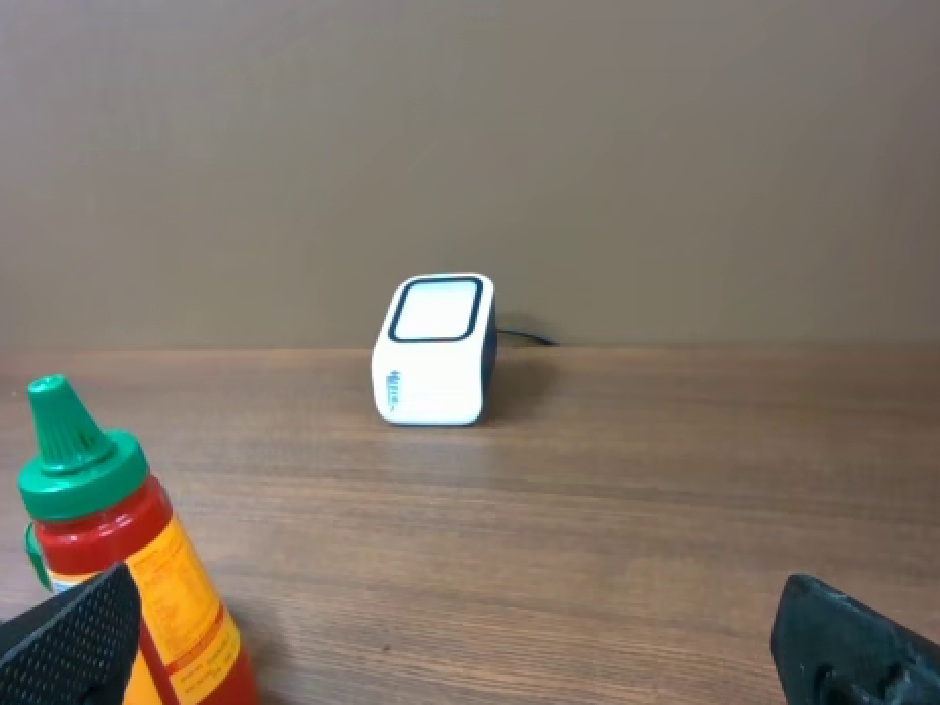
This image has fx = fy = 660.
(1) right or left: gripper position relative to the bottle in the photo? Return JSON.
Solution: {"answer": "right"}
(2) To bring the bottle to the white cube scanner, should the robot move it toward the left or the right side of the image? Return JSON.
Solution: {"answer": "right"}
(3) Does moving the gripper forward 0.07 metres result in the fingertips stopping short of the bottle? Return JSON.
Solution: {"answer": true}
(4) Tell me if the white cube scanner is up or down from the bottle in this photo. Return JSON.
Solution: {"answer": "up"}
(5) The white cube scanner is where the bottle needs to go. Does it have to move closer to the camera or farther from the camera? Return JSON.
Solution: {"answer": "farther"}
